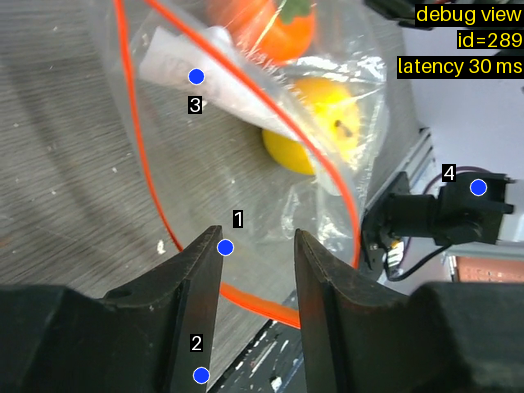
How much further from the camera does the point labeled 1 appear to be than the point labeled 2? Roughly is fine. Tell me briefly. Something like 15 cm.
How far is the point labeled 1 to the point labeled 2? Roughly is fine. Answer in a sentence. My estimate is 16 cm.
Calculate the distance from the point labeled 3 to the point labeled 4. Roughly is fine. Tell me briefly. About 39 cm, straight-line.
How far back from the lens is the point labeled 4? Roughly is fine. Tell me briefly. Approximately 39 cm.
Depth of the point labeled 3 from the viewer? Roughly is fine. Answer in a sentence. The camera is 12 cm from the point labeled 3.
